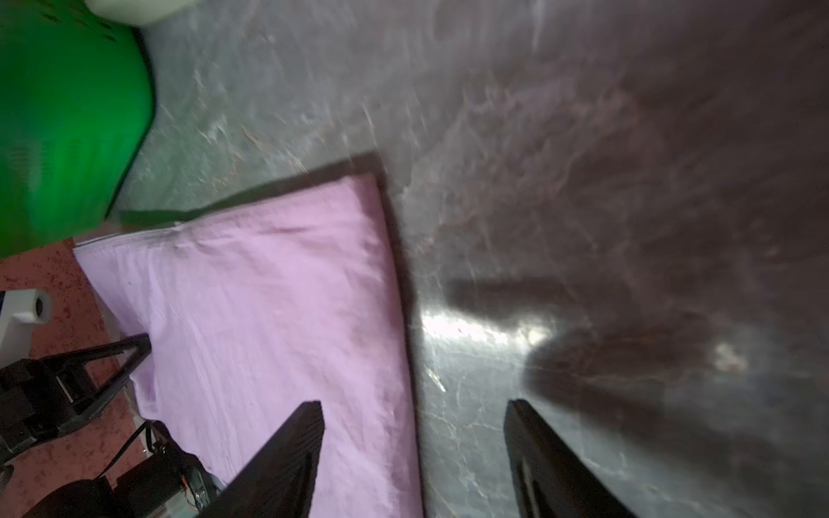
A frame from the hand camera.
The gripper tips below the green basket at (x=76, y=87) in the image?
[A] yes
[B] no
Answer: A
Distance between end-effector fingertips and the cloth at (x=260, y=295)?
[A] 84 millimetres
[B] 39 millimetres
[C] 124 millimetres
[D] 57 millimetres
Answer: C
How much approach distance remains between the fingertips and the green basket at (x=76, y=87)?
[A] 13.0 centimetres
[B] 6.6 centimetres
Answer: A
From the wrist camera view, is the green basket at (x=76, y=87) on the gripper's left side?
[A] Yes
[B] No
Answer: A
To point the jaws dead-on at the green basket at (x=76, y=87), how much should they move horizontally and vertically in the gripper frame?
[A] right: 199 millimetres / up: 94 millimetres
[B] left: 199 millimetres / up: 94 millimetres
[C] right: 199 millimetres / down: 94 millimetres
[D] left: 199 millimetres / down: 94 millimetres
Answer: B
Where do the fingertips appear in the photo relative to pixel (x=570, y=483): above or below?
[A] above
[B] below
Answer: A
